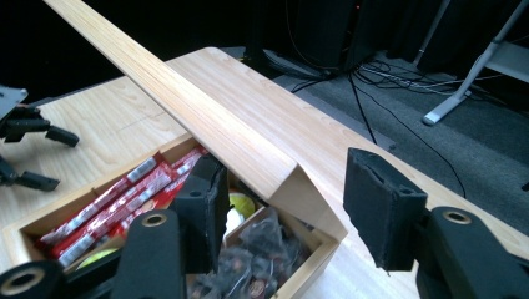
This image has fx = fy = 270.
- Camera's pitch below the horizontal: 47 deg
